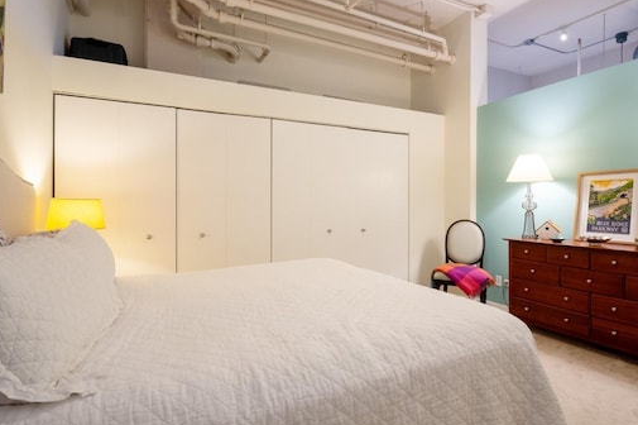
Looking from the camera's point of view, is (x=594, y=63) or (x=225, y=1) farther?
(x=594, y=63)

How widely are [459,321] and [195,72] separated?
3.42 meters

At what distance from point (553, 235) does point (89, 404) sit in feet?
11.2

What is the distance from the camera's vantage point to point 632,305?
234 centimetres

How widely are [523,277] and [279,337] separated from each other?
107 inches

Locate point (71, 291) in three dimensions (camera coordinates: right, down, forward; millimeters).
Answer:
(-722, 231, 1071)

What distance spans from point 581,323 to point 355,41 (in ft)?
12.4

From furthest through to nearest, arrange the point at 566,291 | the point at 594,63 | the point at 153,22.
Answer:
the point at 594,63 → the point at 153,22 → the point at 566,291

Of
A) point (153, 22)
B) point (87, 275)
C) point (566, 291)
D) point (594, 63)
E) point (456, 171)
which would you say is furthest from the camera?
point (594, 63)

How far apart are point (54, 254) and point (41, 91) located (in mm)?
1813

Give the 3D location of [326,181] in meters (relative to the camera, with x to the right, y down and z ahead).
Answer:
(0.08, -0.32, 3.62)

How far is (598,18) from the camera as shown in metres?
3.86

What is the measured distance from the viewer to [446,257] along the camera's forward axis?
394 cm

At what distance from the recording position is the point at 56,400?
2.56ft

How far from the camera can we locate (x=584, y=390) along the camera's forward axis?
209 cm

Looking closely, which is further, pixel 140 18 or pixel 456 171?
pixel 456 171

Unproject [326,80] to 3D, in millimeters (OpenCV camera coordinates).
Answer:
(98, -1594, 4284)

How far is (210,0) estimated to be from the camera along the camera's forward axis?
347 cm

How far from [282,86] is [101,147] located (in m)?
2.00

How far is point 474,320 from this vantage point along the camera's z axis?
4.18 feet

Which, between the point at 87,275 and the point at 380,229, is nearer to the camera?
the point at 87,275

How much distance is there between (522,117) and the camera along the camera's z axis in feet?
11.7

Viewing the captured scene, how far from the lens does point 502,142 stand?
3756mm
